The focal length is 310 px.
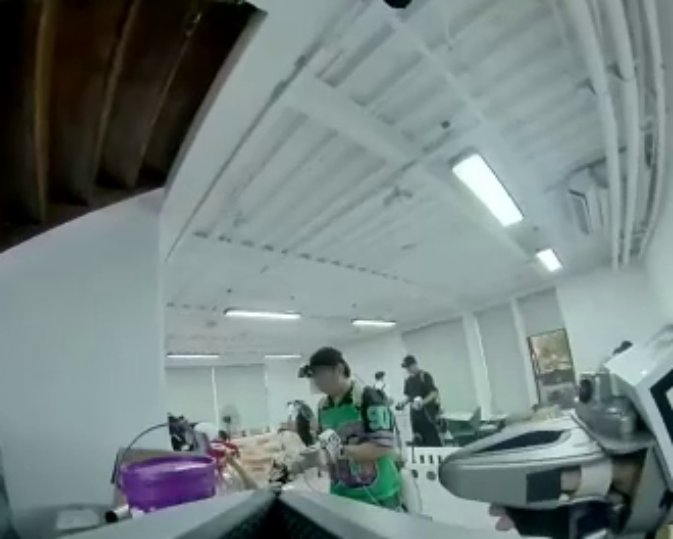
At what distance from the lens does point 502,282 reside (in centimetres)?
488.8

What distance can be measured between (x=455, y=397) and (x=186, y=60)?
5.85 meters

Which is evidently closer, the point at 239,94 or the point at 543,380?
the point at 239,94

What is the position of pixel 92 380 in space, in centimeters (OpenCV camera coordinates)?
(-120.6, 51.2, 115.6)

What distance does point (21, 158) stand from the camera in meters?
0.82

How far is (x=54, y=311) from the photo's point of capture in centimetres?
112.1

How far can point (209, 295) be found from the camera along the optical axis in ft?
12.39

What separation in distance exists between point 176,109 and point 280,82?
1.880 ft

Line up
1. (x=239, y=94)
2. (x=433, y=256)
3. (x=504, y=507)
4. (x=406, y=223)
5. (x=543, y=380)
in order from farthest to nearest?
(x=543, y=380)
(x=433, y=256)
(x=406, y=223)
(x=239, y=94)
(x=504, y=507)

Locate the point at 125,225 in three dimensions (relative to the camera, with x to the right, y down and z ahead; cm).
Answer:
(-121.8, -31.5, 157.8)

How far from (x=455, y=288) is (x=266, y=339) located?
3.22 m

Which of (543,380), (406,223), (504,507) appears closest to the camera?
(504,507)

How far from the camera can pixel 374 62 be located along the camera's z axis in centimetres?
156.7

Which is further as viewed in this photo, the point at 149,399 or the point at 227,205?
the point at 227,205

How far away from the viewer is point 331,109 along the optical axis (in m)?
1.54

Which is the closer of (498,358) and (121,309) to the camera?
(121,309)

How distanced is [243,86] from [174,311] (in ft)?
11.65

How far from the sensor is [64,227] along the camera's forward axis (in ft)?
4.20

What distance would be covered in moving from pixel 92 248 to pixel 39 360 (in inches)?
26.62

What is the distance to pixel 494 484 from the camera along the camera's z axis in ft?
0.49

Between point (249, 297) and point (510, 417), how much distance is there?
4668mm

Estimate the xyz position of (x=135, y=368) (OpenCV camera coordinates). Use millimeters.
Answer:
(-1066, 499, 1353)

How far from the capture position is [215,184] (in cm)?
174.7
